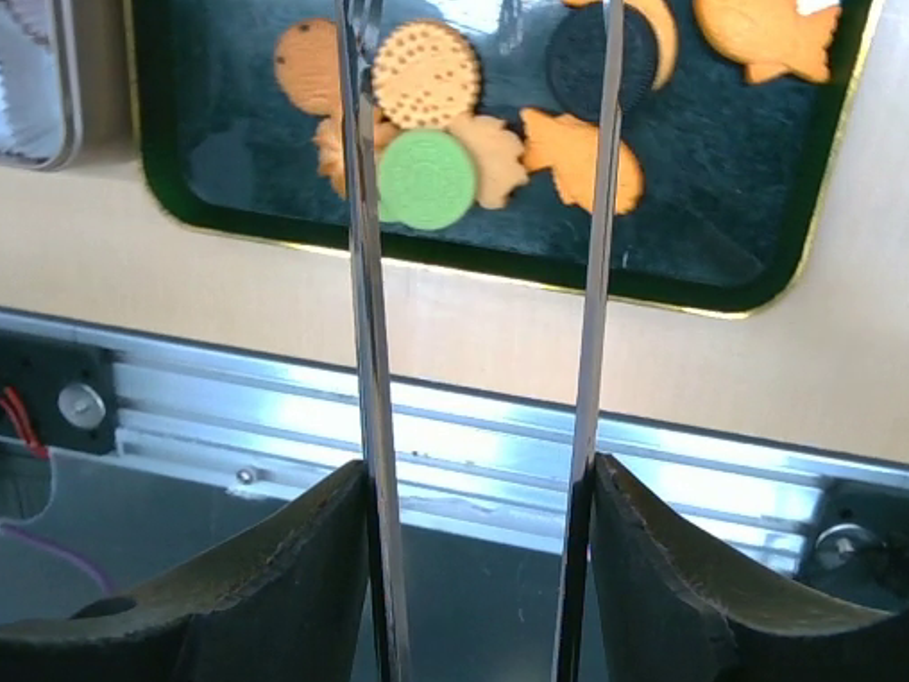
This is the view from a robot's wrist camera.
If a plan requires the orange fish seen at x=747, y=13 to be right of the gripper in the camera view, is that requirement met?
A: no
B: yes
B
Where would you grab the orange fish, its right or left side, to pull it out toward the nearest side edge of the image?
A: right
B: left
A
